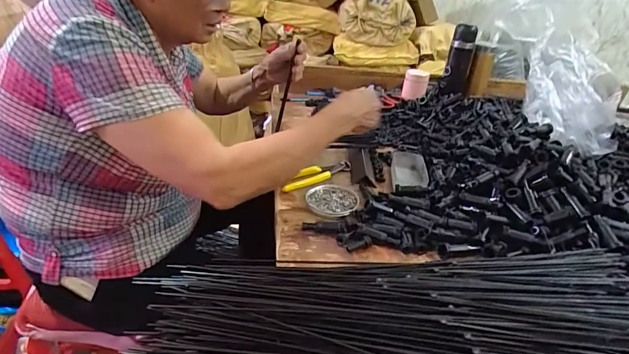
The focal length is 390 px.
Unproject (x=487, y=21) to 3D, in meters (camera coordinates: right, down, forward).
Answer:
(1.040, -0.937, 2.357)

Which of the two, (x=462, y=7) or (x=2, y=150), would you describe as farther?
(x=462, y=7)

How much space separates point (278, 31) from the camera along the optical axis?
222.9 centimetres

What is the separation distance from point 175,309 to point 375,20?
190.3 cm

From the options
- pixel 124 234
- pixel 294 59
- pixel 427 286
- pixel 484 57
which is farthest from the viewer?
pixel 484 57

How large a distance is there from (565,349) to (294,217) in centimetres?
39.0

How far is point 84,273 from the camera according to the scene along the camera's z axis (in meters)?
0.677

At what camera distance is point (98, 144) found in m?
0.617

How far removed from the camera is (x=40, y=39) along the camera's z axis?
54.0cm

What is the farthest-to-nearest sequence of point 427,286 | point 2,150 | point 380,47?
point 380,47 > point 2,150 > point 427,286

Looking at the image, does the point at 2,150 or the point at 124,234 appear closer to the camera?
the point at 2,150

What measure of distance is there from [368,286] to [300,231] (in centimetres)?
17.5

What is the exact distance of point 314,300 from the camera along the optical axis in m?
0.445

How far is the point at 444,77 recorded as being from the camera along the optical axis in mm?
1141

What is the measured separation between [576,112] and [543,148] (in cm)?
17.7

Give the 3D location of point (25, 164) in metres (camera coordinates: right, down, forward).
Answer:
(-0.453, -0.019, 0.613)

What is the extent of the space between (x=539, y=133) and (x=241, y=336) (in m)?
0.702

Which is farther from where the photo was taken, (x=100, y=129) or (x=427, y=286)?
(x=100, y=129)

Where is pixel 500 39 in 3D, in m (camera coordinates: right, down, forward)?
(1.016, -0.750, 2.136)

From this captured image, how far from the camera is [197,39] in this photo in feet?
2.241

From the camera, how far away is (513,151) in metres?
0.712

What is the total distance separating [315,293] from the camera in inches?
18.01

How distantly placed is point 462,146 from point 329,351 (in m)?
0.540
